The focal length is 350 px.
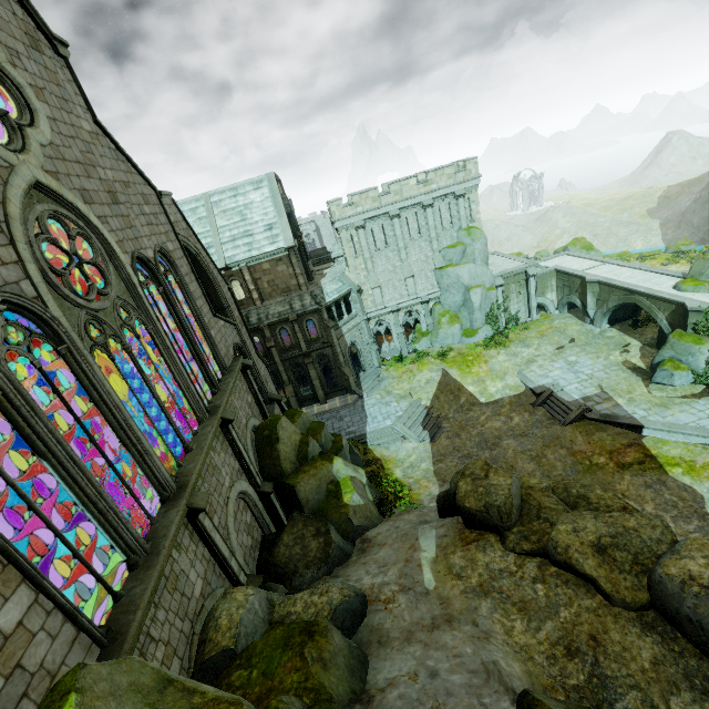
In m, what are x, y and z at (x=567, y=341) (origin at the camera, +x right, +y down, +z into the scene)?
(19.66, -1.17, 32.69)

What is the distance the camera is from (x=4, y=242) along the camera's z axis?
26.2 ft

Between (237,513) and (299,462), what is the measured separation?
4.86 meters

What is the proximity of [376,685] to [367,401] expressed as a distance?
83.6 feet

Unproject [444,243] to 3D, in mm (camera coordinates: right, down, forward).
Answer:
(8731, -10766, 34281)

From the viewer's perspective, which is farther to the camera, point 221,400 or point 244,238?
point 244,238

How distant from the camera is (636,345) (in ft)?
96.7

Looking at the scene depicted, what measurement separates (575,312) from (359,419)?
25.4 metres

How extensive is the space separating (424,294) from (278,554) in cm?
2727

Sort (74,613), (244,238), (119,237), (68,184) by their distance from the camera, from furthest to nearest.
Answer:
(244,238) > (119,237) > (68,184) > (74,613)

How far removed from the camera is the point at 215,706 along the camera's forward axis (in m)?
5.73

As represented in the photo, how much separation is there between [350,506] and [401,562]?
14.1 ft

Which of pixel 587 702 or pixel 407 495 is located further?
pixel 407 495

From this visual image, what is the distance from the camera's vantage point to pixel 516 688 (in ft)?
24.8

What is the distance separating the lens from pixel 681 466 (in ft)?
65.8

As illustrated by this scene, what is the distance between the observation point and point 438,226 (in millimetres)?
33656

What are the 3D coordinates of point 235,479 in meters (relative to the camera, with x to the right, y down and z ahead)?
(-5.21, 5.45, 15.52)

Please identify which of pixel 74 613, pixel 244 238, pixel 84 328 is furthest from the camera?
pixel 244 238

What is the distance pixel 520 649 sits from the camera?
30.3 ft

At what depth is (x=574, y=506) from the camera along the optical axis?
12.9 m

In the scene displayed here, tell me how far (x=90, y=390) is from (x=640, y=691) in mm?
15244

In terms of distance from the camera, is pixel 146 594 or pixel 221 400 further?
pixel 221 400

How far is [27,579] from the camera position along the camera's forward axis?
6312 millimetres
